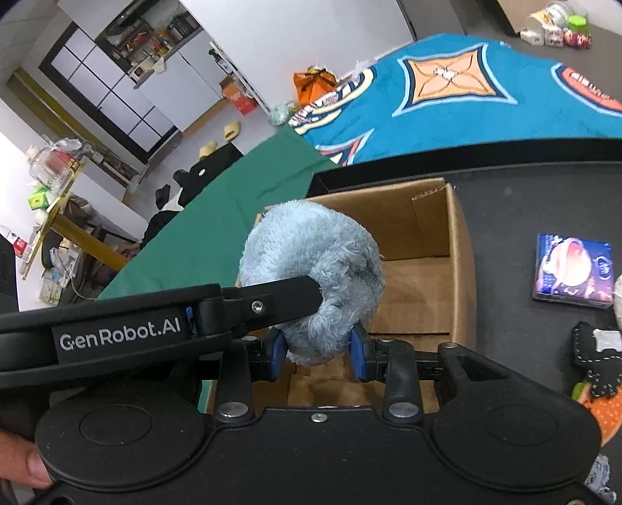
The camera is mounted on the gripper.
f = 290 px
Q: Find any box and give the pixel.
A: <432, 241>
